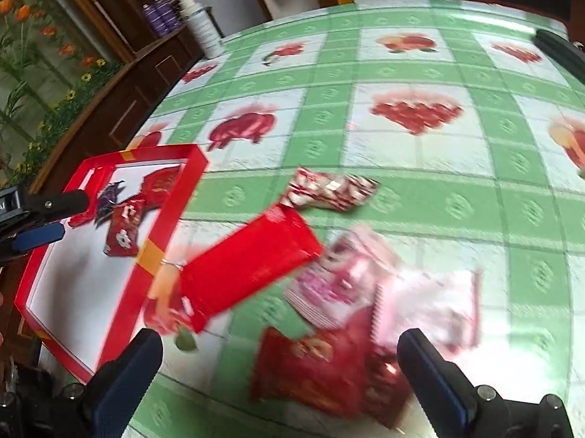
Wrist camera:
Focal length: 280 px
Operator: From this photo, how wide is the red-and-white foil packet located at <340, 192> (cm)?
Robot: 2.7
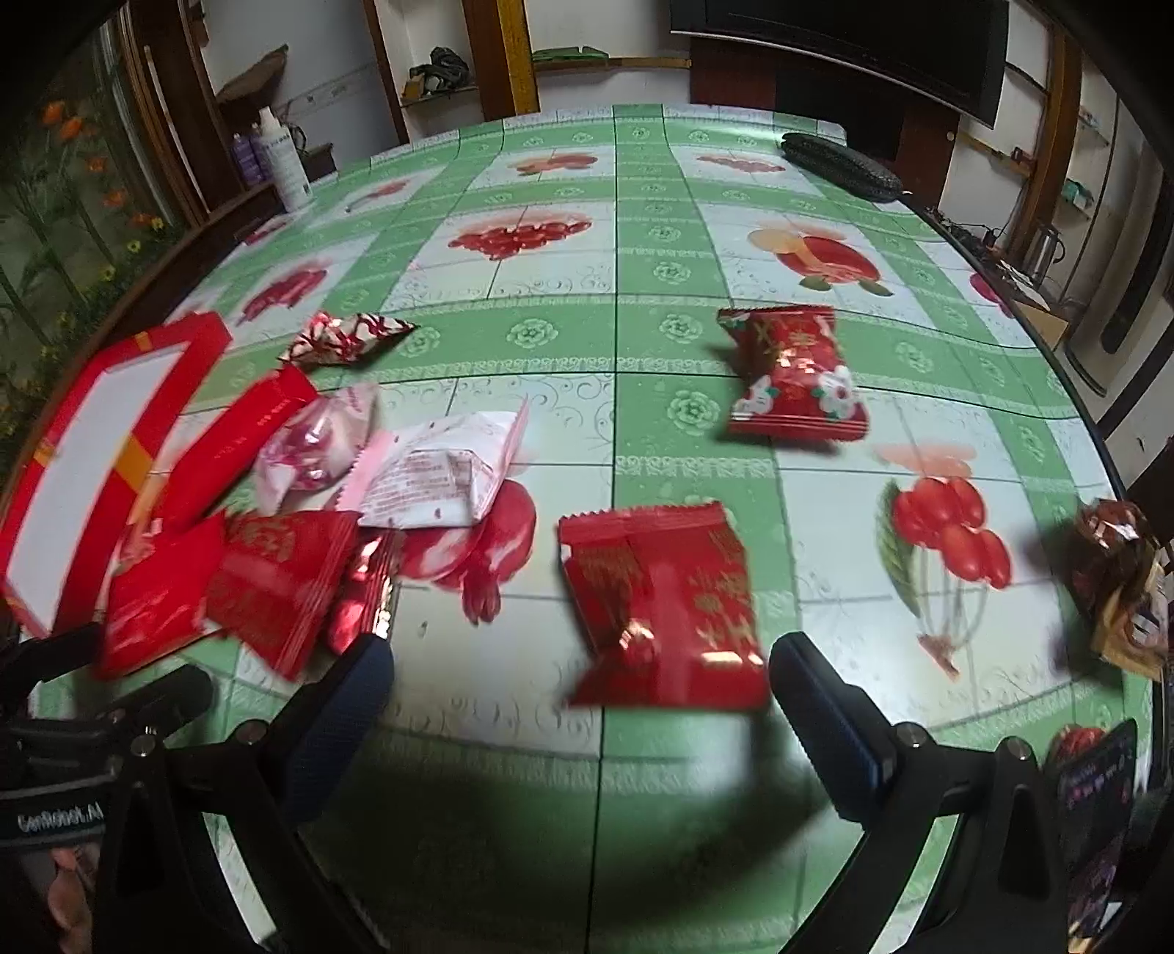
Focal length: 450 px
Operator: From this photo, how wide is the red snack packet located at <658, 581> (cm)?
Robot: 4.6
